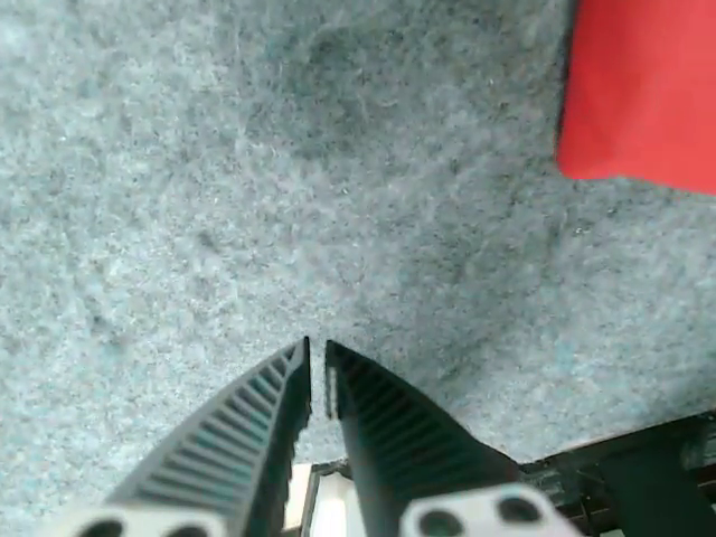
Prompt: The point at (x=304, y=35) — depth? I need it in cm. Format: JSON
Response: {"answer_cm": 14.1}

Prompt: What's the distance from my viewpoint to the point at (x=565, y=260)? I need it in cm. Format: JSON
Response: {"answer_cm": 19.0}

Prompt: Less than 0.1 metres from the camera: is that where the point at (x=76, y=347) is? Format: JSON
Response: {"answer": false}

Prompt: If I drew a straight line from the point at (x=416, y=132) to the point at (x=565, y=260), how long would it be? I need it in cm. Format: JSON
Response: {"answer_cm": 7.8}

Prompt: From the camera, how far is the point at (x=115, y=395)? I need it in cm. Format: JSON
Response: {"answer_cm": 20.6}

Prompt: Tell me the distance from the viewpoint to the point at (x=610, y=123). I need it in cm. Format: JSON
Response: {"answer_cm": 14.4}

